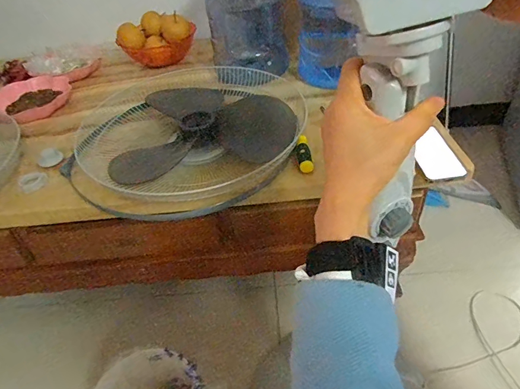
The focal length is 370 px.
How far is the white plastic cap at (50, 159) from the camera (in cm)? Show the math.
Opposite edges: (38, 158), (63, 158)
True span: about 5.3 cm
Span in the image = 63 - 38 = 25 px
Distance from the camera = focal length * true span / span in the image = 370 * 5.3 / 25 = 78.4 cm
